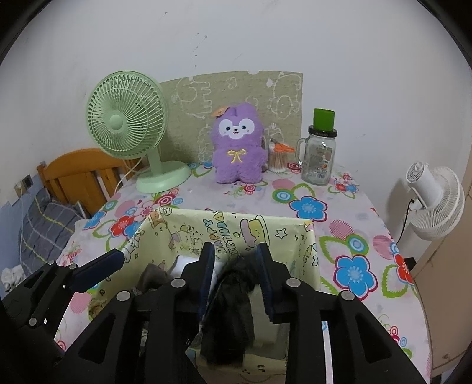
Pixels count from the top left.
- If this photo were rotated 180 degrees, would the purple plush toy end up to the right or left of the green desk fan?
- left
- Starting from the middle of the photo, should the arm slide right or left to avoid the green lid?
- left
- A robot must accept the correct claim about distance to the camera. Which does it accept: the green desk fan is nearer or the purple plush toy is nearer?
- the green desk fan is nearer
- Turning the camera which way, right or left, would succeed in moving the green lid toward the centre of the frame?
- right
- Is it a mistake to try to cover the purple plush toy with a cloth cut exactly to the outline of the green lid?
- yes
- Suppose the robot is aiming for the green desk fan but is positioned above the purple plush toy by mistake. To fix this, should it move right or left?
- left
